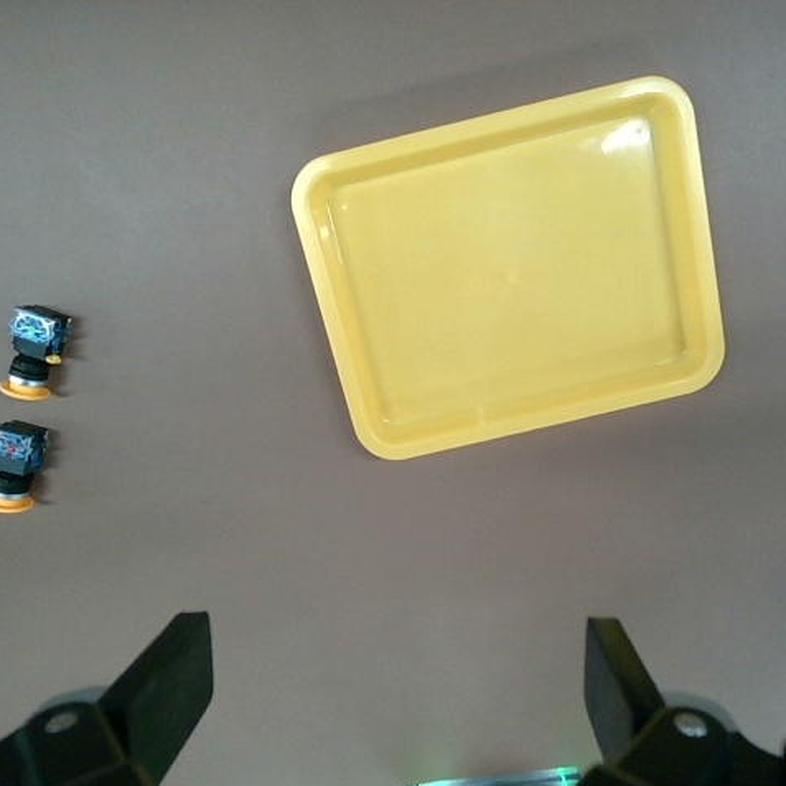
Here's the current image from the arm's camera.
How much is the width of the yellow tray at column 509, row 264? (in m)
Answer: around 0.331 m
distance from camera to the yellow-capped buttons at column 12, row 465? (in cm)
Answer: around 56.5 cm
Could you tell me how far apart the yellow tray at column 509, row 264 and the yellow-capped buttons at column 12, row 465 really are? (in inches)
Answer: around 18.8 in
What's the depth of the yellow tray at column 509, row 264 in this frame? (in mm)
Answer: around 556 mm
